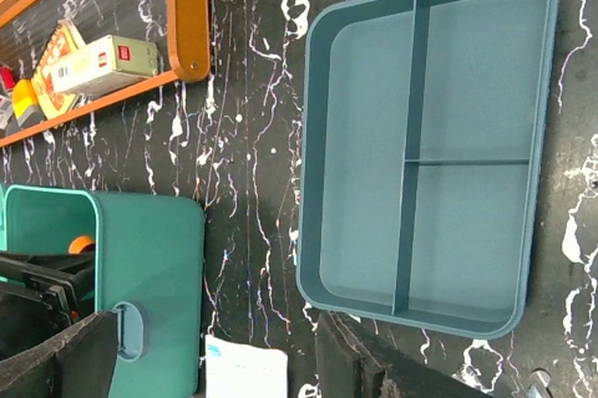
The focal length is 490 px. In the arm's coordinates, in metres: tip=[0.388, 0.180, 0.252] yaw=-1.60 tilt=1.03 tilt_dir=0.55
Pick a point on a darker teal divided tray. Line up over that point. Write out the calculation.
Darker teal divided tray: at (424, 148)
Spot straight below the gripper: (459, 270)
Offset right in the picture ≈ -0.025 m
Offset up in the picture ≈ 0.081 m
Picture right, in the arm's axes = (cos(yaw), sin(yaw)) = (cos(-1.60), sin(-1.60)) = (-0.029, -1.000)
Picture up, in the arm's axes = (-sin(yaw), cos(yaw)) = (1.000, -0.029)
Move = offset right · picture right + offset up · picture up = -0.025 · (-0.029, -1.000) + 0.081 · (1.000, -0.029) = (0.082, 0.023) m
Target = tip + move = (0.388, 0.180) + (0.082, 0.023) = (0.470, 0.203) m
Distance to move = √(0.082² + 0.023²) = 0.085 m
Lined up before moving (within 0.02 m)? 0.085 ≥ 0.02, so no
